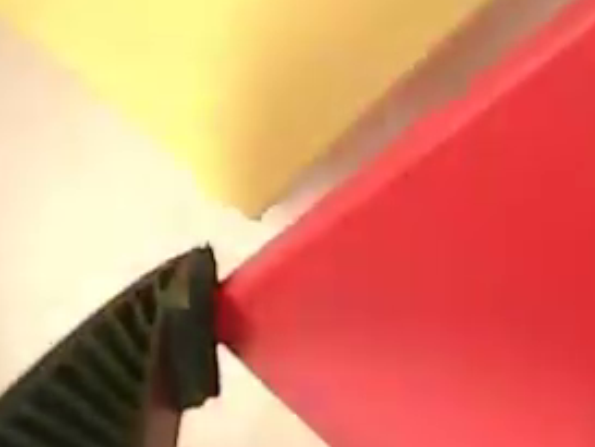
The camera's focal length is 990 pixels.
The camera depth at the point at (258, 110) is 0.122 m.
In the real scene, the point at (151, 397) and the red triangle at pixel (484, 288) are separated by 0.038 m, point to point.
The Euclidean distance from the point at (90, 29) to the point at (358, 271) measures 0.044 m.
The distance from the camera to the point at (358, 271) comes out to 0.112 m.
